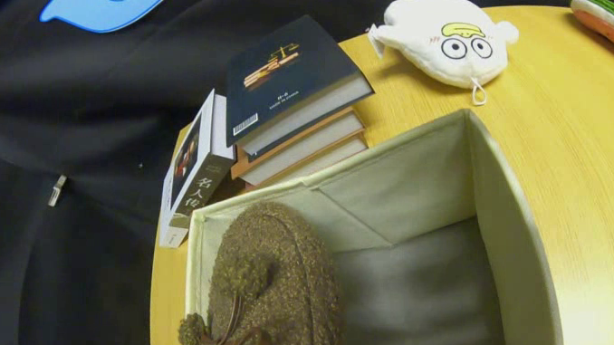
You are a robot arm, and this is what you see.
**So how far away from us is the spot at x=436, y=103 in this picture (mm)? Just the number.**
371

**What's the depth of the white plush toy at x=449, y=42 in this frame (mm)? Just the number.**
295

**Tell me how far into the scene the spot at x=220, y=138 sits, measured from the camera. (in mm) Just the number.**
383

**Work out which of the spot at x=558, y=108 and the spot at x=125, y=211 is closer to the camera.**
spot at x=558, y=108

**Taking depth into account, what's the distance between the white plush toy at x=449, y=42 and the spot at x=436, y=103 (mm)? Just the number.**
108

**Please determine whether the spot at x=468, y=53 is closer to the camera than the spot at x=178, y=296.**
yes

**The spot at x=484, y=148 — depth (mm)? Just the number.**
124

**What distance is there between the spot at x=484, y=148 and the spot at x=558, y=108 (mm)? Just the number.**
283

